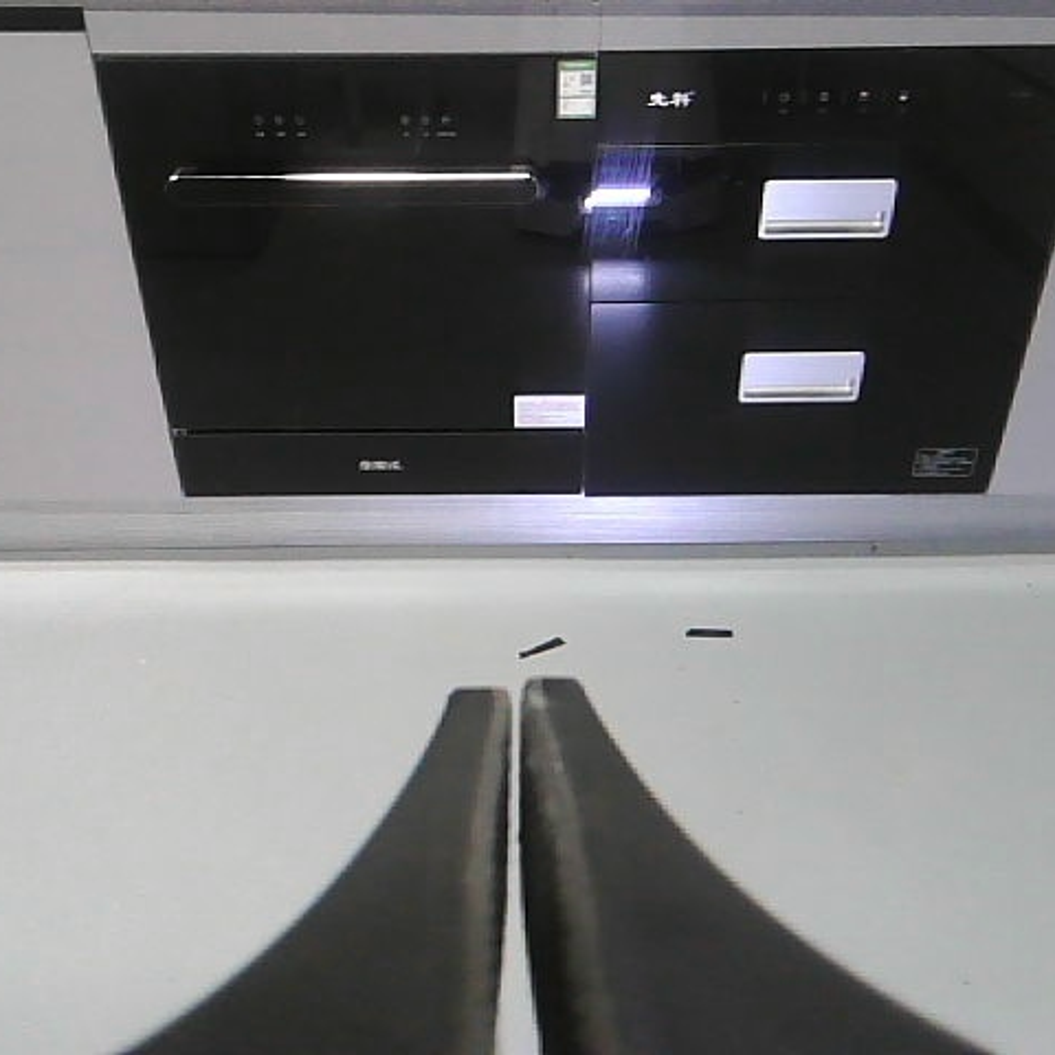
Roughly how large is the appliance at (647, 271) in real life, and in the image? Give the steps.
True size ≈ 112.8 cm
Edges: (141, 278), (1045, 267)
Size in the image = √((1045 − 141)² + (278 − 267)²) = 904 px
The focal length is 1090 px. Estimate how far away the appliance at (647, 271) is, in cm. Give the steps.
Depth = focal length × true size ÷ size in the image = 1090 × 112.8 ÷ 904 = 136.0 cm
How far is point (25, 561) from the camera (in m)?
1.607
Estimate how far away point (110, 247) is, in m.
1.350
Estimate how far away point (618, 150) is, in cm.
129.3
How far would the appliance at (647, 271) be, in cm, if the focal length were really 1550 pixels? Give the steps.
Depth = focal length × true size ÷ size in the image = 1550 × 112.8 ÷ 904 = 193.4 cm
